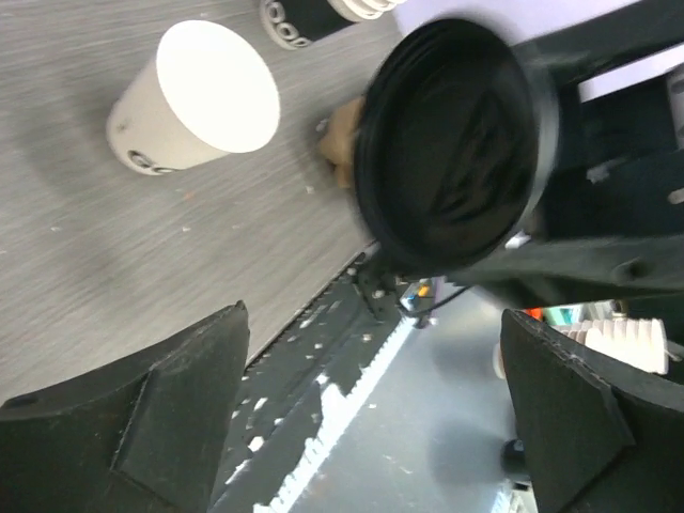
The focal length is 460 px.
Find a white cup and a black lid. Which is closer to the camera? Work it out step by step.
White cup: at (196, 111), depth: about 28.7 cm
Black lid: at (448, 128), depth: about 16.9 cm
Depths: 16.9 < 28.7
Closer: black lid
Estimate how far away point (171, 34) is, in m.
0.28
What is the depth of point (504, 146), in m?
0.15
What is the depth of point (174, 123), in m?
0.28
